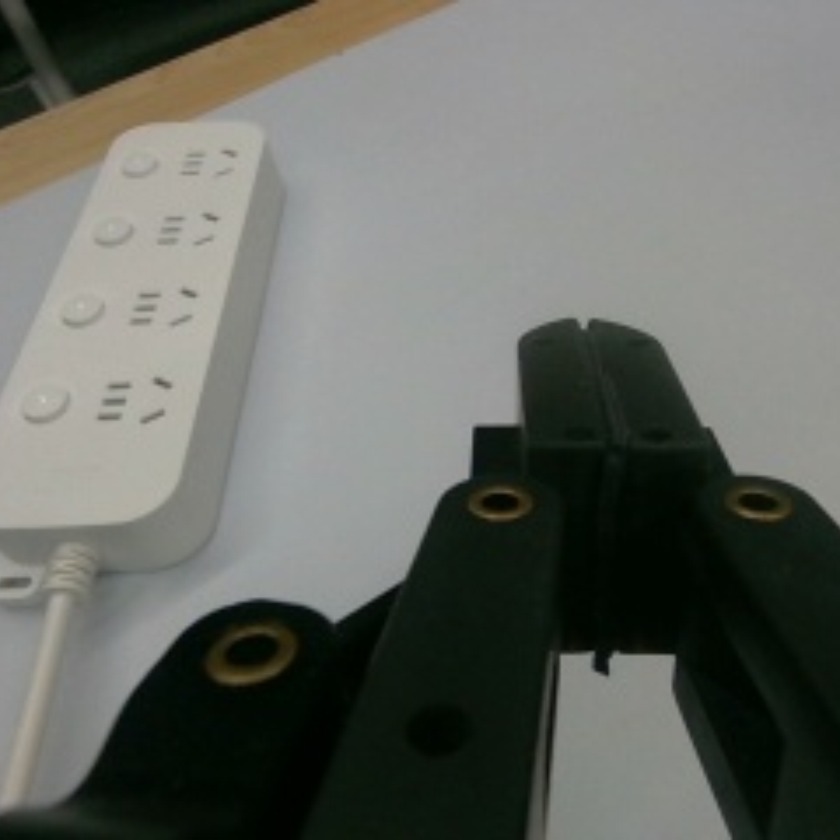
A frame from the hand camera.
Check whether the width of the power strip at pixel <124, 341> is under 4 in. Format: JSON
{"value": true}
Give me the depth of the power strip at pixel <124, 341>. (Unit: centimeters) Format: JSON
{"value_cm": 26.4}
